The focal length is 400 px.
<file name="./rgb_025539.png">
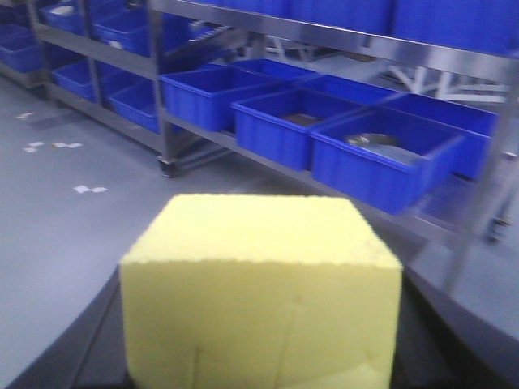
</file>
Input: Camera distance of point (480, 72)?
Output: 96 centimetres.
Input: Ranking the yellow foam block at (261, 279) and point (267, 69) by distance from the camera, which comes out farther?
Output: Point (267, 69).
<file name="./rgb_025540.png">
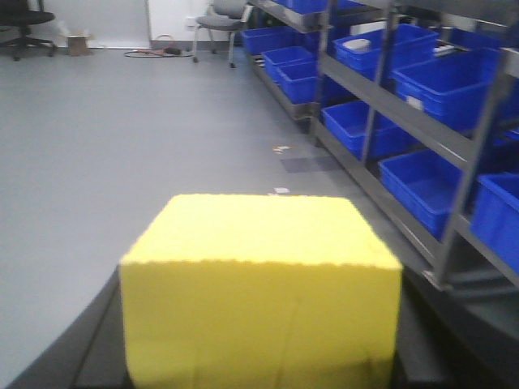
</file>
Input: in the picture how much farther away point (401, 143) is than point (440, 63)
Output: 42 centimetres.
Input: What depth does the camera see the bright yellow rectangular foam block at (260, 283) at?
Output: 7 centimetres.
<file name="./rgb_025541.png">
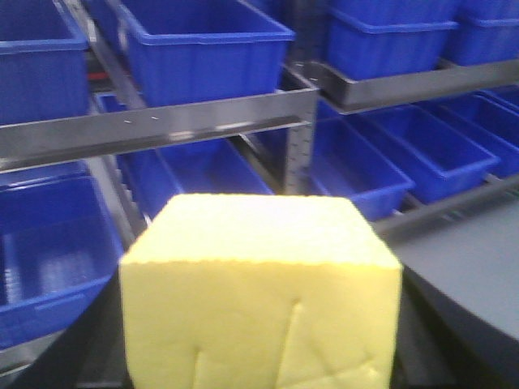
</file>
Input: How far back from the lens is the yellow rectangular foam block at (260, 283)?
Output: 8 centimetres.
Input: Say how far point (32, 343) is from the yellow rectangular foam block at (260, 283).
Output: 117 centimetres.
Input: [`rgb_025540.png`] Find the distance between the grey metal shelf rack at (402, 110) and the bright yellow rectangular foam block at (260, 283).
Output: 167 centimetres.
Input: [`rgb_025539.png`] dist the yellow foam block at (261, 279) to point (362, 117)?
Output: 154 centimetres.
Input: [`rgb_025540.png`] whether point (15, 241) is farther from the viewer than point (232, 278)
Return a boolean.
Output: True
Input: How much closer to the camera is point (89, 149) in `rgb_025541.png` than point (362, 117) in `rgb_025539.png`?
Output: 68 centimetres.
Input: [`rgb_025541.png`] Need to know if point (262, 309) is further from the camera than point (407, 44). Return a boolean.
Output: False
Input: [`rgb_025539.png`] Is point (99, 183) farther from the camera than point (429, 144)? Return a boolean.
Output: True
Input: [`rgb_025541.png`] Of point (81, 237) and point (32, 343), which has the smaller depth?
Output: Point (32, 343).
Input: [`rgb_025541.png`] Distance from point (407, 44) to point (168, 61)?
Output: 76 centimetres.
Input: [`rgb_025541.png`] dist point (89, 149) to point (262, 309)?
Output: 86 centimetres.
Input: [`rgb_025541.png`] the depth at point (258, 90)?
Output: 102 centimetres.
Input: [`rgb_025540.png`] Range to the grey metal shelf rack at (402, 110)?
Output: 161 centimetres.
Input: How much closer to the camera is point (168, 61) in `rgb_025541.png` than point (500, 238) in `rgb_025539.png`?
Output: 91 centimetres.
